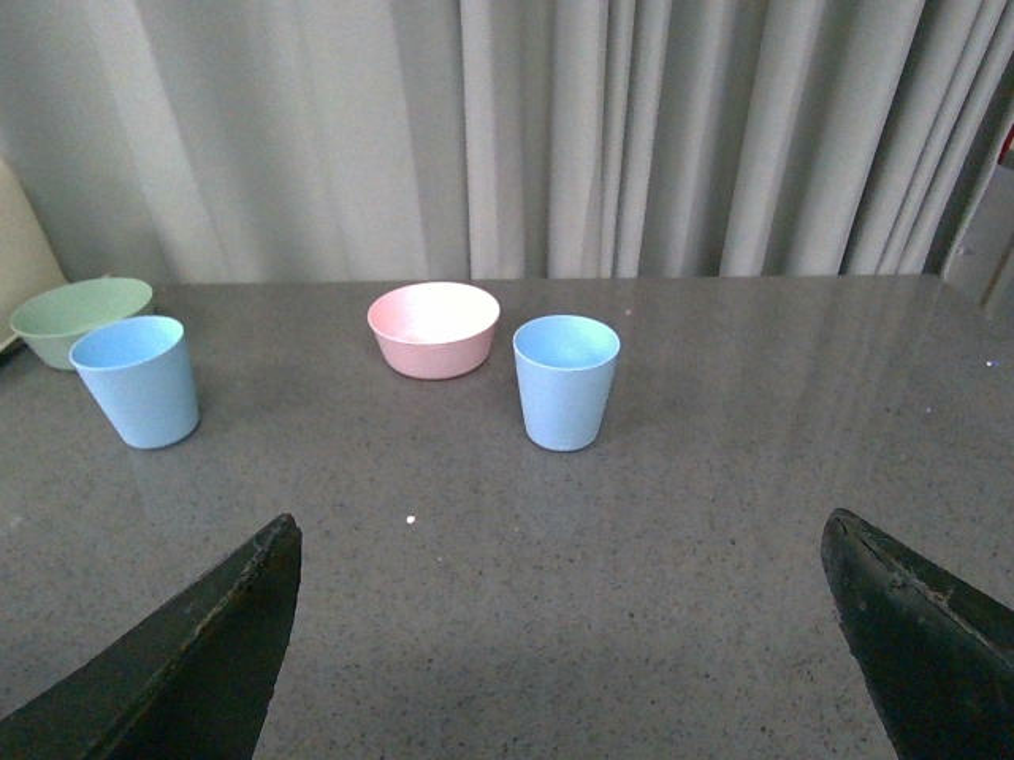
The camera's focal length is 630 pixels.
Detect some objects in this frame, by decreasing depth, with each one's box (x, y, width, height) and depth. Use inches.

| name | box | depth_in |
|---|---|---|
| pink bowl | [368, 282, 133, 98] | 24.8 |
| light green bowl | [10, 277, 144, 93] | 24.0 |
| light blue cup | [513, 315, 108, 136] | 19.5 |
| light blue cup | [70, 315, 130, 135] | 17.1 |

